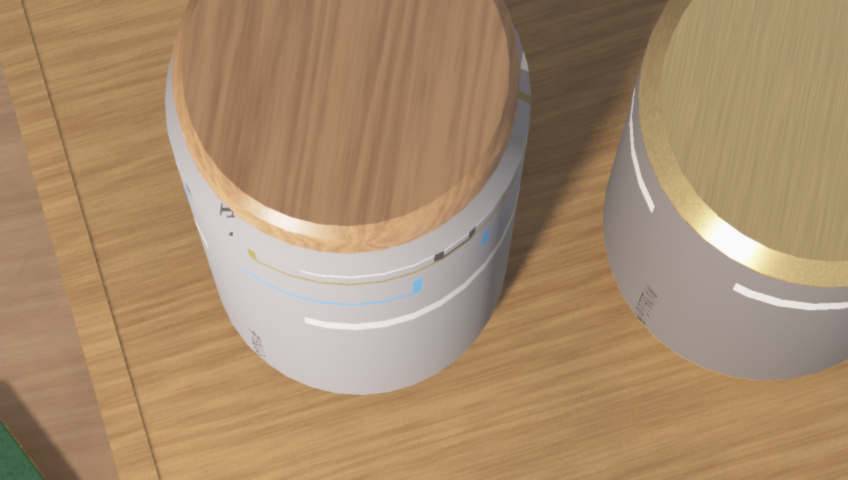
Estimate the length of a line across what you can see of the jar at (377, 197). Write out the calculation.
True size ≈ 6.5 cm
Edge pixels: (187, 197), (517, 197)
Size in the image = 517 - 187 = 330 px
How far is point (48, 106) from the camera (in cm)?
64.3
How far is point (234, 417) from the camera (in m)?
0.63
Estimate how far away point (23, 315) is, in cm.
128.1
